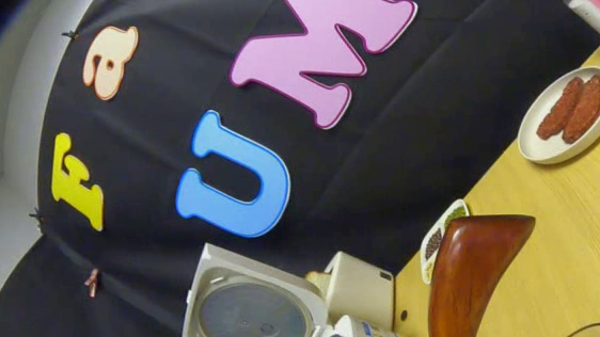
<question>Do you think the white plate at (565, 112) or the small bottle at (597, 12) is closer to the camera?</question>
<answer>the small bottle</answer>
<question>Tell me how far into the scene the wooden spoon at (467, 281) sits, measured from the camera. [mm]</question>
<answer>87 mm</answer>
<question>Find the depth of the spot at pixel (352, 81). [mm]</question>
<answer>720 mm</answer>
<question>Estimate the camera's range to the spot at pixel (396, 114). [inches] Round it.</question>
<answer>28 in</answer>
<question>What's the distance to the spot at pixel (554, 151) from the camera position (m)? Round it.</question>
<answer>0.40 m</answer>
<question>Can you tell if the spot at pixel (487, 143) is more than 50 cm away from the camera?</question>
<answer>yes</answer>
